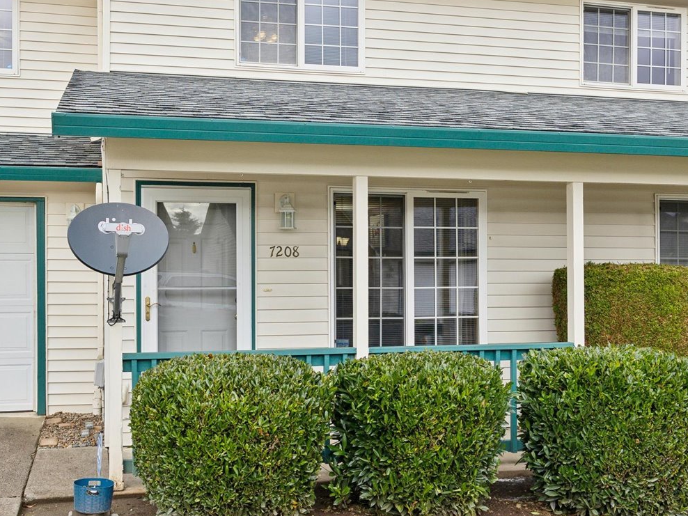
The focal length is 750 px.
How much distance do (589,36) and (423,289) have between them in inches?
153

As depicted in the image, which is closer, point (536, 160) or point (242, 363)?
point (242, 363)

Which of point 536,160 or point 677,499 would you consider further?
point 536,160

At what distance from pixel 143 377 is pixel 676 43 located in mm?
7981

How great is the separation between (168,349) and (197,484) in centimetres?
305

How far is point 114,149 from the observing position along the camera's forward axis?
204 inches

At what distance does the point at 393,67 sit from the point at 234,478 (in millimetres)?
5442

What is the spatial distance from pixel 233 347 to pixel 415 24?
4.16 meters

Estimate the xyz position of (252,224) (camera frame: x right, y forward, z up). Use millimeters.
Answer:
(-917, 7326, 333)

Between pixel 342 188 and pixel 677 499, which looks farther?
pixel 342 188

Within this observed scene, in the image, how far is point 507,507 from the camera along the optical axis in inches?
203

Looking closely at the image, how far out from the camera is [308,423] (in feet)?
14.8

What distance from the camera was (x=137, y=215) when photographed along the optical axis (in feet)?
16.7

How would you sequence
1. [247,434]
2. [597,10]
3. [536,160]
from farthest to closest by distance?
[597,10] → [536,160] → [247,434]

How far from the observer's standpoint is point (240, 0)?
788 centimetres

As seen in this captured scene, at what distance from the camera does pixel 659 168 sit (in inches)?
263

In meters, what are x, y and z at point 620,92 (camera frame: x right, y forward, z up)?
(3.26, 9.31, 1.99)

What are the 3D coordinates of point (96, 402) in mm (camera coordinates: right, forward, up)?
(-2550, 7490, -1483)

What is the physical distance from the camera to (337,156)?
5764 millimetres

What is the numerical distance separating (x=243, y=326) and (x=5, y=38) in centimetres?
402

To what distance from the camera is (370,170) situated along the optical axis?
5869mm

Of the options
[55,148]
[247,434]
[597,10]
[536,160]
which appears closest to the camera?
[247,434]

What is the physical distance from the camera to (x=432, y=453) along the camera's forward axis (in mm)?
4655
